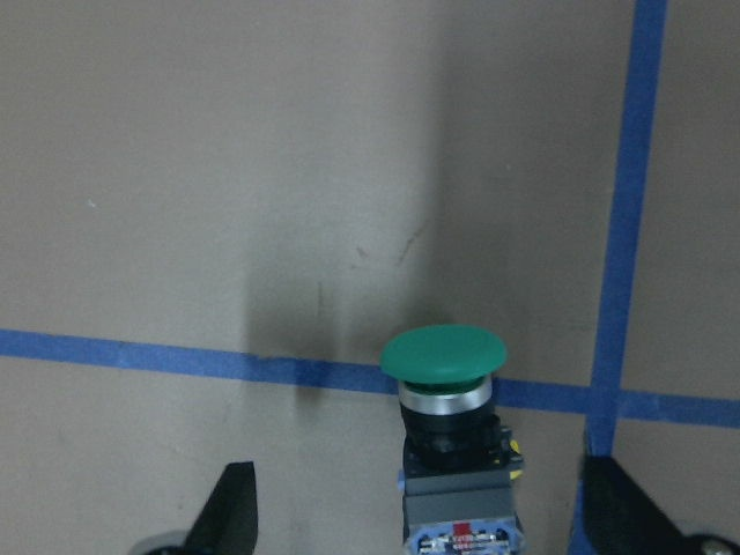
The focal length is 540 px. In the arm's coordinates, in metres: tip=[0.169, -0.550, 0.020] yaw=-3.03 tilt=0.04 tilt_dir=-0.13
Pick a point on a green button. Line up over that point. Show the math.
Green button: pixel (451, 353)
Where the gripper would land: (414, 459)
Error right in the picture ~ 0.012 m
Error up in the picture ~ 0.034 m
Picture right, in the arm's axes = (cos(yaw), sin(yaw)) = (cos(-3.03), sin(-3.03)) = (-0.994, -0.111)
Picture up, in the arm's axes = (-sin(yaw), cos(yaw)) = (0.111, -0.994)
Move = error right * picture right + error up * picture up = 0.012 * (-0.994, -0.111) + 0.034 * (0.111, -0.994) = (-0.008, -0.035) m
Target = tip + move = (0.169, -0.550) + (-0.008, -0.035) = (0.161, -0.585) m
Length of the move = sqrt((-0.008)**2 + (-0.035)**2) = 0.036 m
Lined up before moving (within 0.02 m)? 0.036 >= 0.02, so no
